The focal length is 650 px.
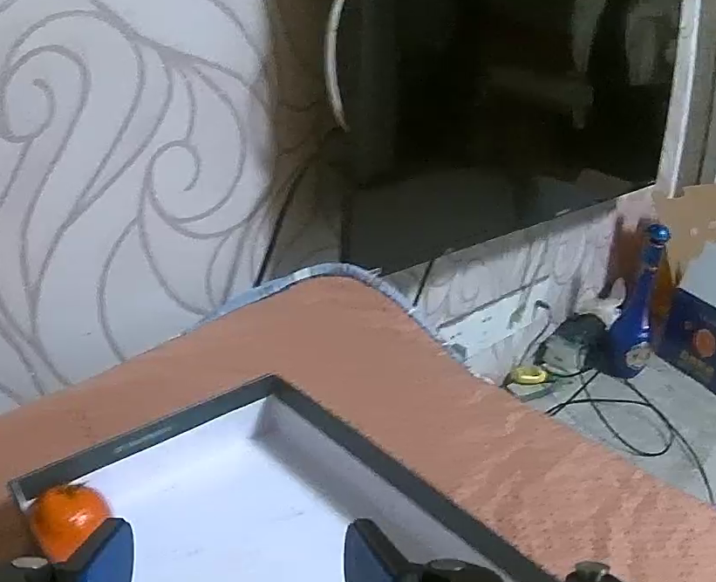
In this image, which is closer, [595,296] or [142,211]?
[142,211]

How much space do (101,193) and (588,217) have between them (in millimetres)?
1019

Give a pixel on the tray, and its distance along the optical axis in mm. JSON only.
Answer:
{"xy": [426, 489], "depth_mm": 313}

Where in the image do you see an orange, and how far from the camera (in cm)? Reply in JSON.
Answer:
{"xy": [66, 516], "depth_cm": 27.7}

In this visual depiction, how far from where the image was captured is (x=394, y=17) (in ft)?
1.844

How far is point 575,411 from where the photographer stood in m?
1.118

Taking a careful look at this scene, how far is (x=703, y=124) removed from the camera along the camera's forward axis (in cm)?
159.2

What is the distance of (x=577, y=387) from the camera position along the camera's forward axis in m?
1.183

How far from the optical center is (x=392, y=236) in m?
0.673

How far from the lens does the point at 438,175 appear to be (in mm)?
693

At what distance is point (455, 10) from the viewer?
61.8 cm

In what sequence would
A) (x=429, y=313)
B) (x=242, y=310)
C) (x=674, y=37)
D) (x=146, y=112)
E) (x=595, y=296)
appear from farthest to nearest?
(x=595, y=296) > (x=674, y=37) > (x=429, y=313) > (x=242, y=310) > (x=146, y=112)

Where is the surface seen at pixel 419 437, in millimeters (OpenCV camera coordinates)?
(41, 94, 420)

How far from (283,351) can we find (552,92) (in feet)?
1.796

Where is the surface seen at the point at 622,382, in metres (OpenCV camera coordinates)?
(0.532, 0.164, 1.218)

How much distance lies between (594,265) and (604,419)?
0.417 meters

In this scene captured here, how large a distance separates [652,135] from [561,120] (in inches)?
17.43

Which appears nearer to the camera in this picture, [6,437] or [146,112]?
[6,437]

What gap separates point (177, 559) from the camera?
29.8 centimetres
